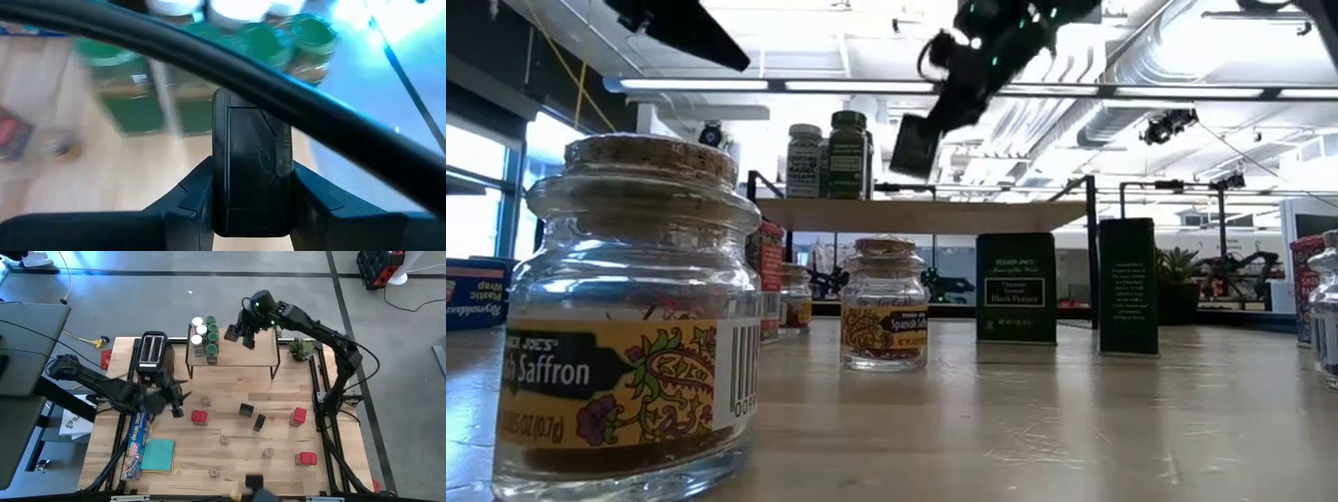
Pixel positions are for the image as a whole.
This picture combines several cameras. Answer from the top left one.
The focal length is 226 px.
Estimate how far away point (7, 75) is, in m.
0.408
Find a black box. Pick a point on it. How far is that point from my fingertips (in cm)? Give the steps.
Where the fingertips would meet: pixel (248, 164), depth ≈ 10.9 cm
Black box: pixel (252, 167), depth ≈ 8.1 cm
Forward = object depth − fingertip depth = 8.1 − 10.9 = -2.8 cm
Right of the fingertips ≈ -0.1 cm
Down from the fingertips ≈ -0.4 cm
Distance = √(forward² + right² + down²) = √((-2.8)² + (-0.1)² + (-0.4)²) = 2.8 cm
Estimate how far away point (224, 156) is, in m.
0.082
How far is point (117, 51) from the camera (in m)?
0.141
